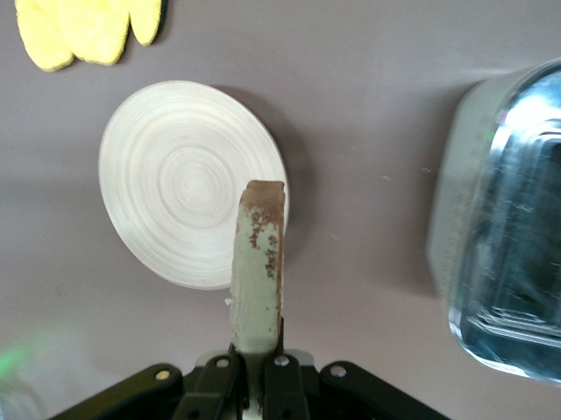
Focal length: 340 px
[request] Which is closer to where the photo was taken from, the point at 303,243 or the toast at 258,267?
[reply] The toast at 258,267.
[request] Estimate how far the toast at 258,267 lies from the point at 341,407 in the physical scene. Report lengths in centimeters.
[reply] 5.2 centimeters.
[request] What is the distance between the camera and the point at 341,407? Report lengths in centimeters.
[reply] 10.4 centimeters.
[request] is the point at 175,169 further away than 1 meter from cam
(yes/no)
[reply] No.
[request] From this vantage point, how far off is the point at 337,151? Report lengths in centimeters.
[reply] 44.9 centimeters.
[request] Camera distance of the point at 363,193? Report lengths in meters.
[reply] 0.454 meters.
